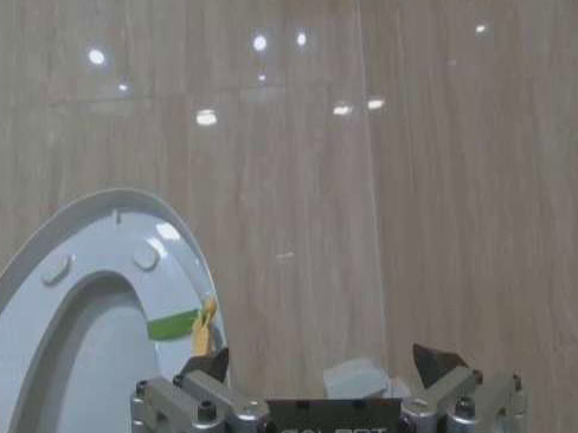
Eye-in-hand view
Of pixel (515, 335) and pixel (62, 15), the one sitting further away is pixel (62, 15).
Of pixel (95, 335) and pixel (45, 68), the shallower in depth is pixel (95, 335).
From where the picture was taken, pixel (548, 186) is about 31.1cm away.
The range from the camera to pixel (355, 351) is 83.6cm.
